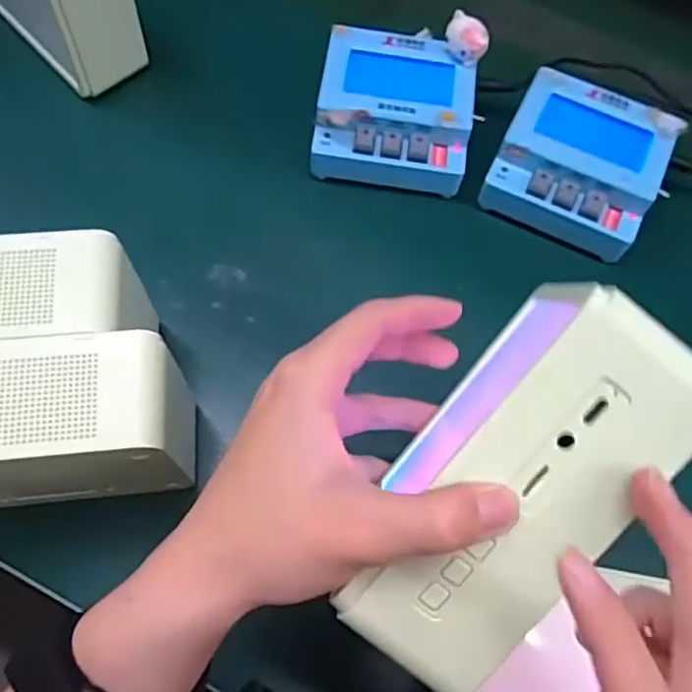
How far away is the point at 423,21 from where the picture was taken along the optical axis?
0.55 meters

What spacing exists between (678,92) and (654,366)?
0.45 meters

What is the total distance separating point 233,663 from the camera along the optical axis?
1.110ft

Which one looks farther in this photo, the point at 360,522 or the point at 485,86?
the point at 485,86

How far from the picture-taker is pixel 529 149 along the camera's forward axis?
41.5 cm

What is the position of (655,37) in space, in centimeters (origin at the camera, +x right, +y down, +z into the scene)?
(25.9, -25.8, 54.6)

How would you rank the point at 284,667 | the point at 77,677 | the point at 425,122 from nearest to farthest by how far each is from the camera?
the point at 77,677 < the point at 284,667 < the point at 425,122

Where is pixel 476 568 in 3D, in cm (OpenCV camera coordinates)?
(4.1, 7.1, 20.6)

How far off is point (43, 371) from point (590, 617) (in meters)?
0.23

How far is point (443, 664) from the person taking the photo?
209 mm

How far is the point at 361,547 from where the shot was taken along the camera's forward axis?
0.19 metres

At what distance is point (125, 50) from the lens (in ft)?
1.49

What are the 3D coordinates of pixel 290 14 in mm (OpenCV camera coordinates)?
(-45, -268, 526)

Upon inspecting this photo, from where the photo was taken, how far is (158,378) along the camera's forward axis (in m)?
0.28

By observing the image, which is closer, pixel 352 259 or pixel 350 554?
pixel 350 554

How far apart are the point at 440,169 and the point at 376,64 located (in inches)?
3.32

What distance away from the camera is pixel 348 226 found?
1.533 feet

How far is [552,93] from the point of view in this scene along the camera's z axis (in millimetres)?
435

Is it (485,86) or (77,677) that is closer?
(77,677)

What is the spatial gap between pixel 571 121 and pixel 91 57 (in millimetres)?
325

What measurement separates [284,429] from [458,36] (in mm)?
323

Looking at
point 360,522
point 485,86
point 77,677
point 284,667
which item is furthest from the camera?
point 485,86

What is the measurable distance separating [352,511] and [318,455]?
0.03 metres
